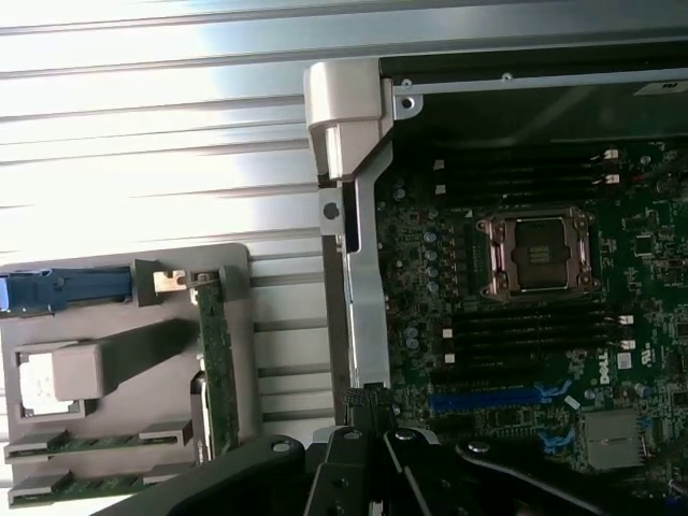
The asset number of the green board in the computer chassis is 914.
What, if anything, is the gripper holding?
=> Nothing that can be seen clearly
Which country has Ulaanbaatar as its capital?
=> Ulaanbaatar is the capital of Mongolia.
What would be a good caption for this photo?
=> A robot gripper hovers over an open computer and a tray of parts.
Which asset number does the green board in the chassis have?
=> The green board's asset number is 914.
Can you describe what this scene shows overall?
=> An open computer chassis with a green circuit board sits on the right, on a ribbed silvery surface. On the left, a grey tray holds several computer parts, including green circuit sticks and a blue component. The dark fingers of a gripper reach in from the bottom edge.
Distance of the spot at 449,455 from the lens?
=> Roughly 9.4 cm.
